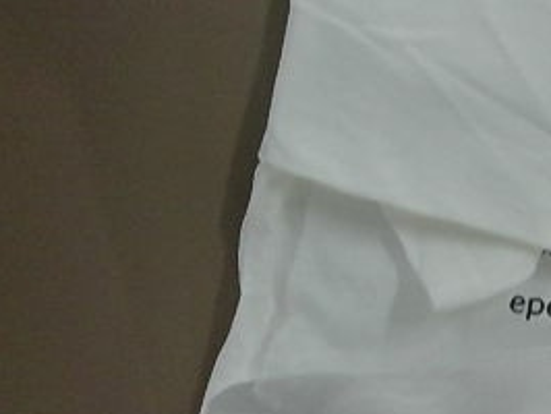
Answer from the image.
Input: What distance is the spot at pixel (398, 143) from the camera at?
Output: Approx. 0.354 m
Input: Any idea how far the spot at pixel (131, 90) is from the spot at pixel (398, 143)?
Output: Approx. 0.098 m
Input: how far away is the spot at pixel (129, 367) from the camera in this shot
Output: Approx. 0.362 m
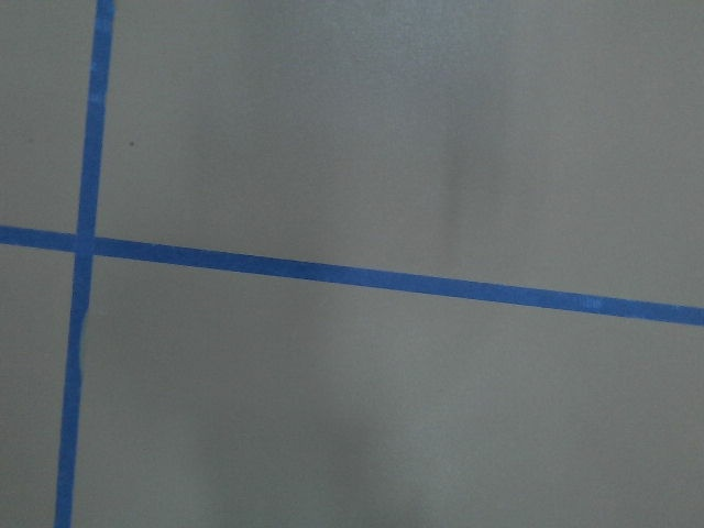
Input: What distance is the spot at pixel (35, 233) from the camera at?
Output: Approx. 0.275 m
Input: Any idea how far the spot at pixel (296, 59) is from the spot at pixel (627, 177)?
Output: Approx. 0.189 m
Input: how far away is the spot at pixel (296, 59) from the camera in this shot
Output: Approx. 0.269 m
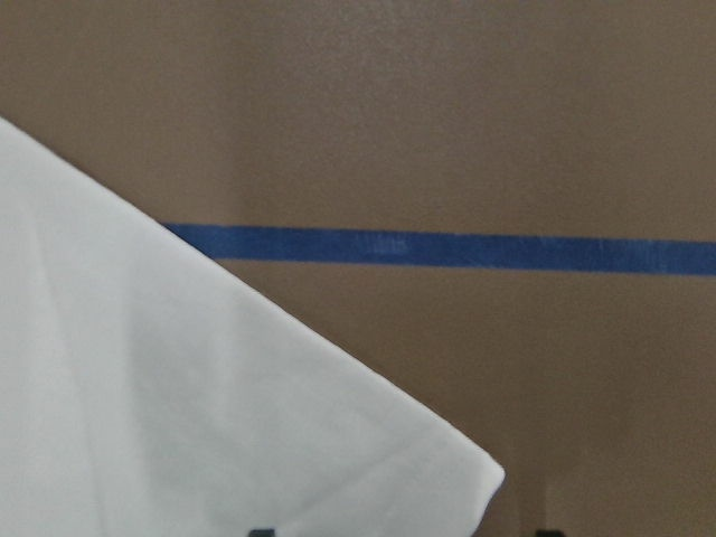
Input: What distance is the spot at pixel (163, 96) from the camera at?
Output: Approx. 0.154 m
Input: Any idea how far the spot at pixel (150, 303) is from the spot at pixel (300, 470)?
Output: Approx. 0.067 m
Input: how far away is the spot at pixel (410, 115) from the camera in this shot
Output: Approx. 0.155 m
